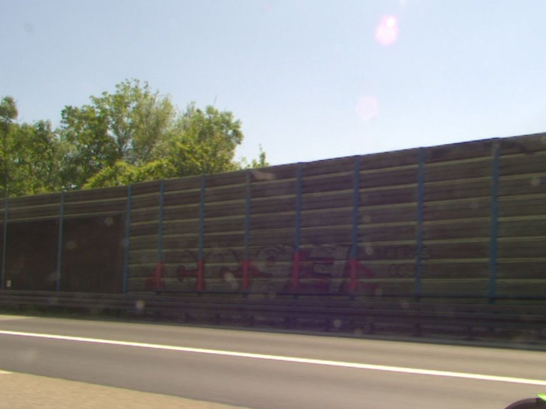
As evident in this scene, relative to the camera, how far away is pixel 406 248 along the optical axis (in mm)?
15765

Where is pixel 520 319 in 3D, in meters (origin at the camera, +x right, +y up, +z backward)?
(5.52, -2.44, -12.33)

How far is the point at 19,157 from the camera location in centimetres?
4072

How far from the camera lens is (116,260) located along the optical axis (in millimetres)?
22817

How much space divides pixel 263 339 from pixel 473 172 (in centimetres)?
683

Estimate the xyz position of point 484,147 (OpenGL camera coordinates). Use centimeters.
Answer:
(549, 143, -1484)

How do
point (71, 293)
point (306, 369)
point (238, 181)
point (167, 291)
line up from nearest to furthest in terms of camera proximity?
point (306, 369) → point (238, 181) → point (167, 291) → point (71, 293)

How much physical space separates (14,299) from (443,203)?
17.8 m

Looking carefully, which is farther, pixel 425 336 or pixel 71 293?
pixel 71 293

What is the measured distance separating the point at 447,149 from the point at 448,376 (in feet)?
27.2

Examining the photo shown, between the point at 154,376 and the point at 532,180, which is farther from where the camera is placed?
the point at 532,180

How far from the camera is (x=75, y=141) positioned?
39.8 metres

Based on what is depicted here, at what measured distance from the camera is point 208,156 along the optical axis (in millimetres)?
25658

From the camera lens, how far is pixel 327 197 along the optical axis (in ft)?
57.5

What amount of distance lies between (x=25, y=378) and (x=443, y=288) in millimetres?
10380

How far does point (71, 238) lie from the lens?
2447 cm

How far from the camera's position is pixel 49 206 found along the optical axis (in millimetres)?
25701

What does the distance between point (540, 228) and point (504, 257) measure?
109cm

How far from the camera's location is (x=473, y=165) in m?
15.0

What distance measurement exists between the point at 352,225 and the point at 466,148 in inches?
150

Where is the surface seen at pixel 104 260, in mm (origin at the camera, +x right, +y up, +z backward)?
(-6548, -2168, -23199)

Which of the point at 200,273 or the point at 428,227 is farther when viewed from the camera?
the point at 200,273

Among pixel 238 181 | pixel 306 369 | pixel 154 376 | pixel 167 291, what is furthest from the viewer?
pixel 167 291
